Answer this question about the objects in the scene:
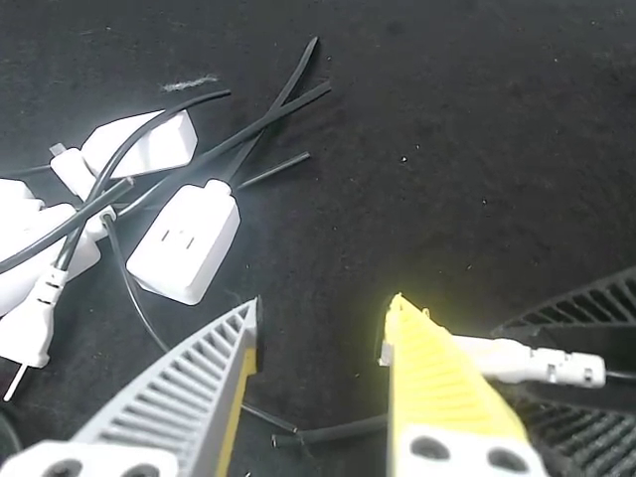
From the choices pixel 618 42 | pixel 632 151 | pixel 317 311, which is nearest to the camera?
pixel 317 311

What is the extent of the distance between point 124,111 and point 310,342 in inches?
6.76

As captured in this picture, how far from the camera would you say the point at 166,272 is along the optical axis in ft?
0.588

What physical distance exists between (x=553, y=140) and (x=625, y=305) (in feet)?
0.493

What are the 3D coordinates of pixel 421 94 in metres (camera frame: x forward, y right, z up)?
(0.253, 0.064, 0.077)

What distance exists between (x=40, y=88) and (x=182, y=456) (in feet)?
0.892

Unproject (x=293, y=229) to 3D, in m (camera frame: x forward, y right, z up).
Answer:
(0.212, -0.006, 0.002)

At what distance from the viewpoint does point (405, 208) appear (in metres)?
0.215

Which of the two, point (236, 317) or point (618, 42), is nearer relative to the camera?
point (236, 317)

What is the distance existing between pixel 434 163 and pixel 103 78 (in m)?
0.202

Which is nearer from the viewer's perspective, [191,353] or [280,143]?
[191,353]

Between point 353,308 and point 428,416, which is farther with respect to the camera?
point 353,308

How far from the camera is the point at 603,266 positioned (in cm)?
19.4

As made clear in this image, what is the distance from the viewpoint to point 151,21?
303mm

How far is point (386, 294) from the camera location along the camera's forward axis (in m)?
0.193

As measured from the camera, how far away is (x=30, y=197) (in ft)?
0.700

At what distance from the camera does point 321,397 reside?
0.566 ft

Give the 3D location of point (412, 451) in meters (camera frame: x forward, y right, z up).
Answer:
(0.074, 0.017, -0.036)

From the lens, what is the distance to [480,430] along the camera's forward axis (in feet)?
0.261

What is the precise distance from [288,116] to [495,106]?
0.112 m

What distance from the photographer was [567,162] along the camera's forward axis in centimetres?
22.4

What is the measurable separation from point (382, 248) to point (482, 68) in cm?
13.5

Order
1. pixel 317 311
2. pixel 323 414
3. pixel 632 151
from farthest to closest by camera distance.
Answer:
pixel 632 151, pixel 317 311, pixel 323 414
